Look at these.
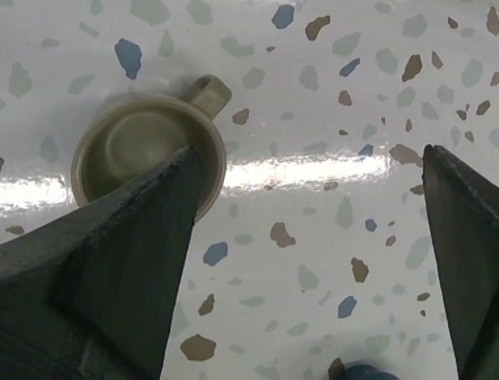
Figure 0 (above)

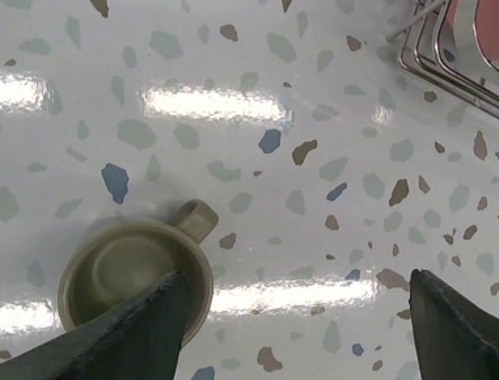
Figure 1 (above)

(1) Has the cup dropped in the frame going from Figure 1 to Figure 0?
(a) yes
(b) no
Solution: b
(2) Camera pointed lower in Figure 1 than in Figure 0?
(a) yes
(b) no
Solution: b
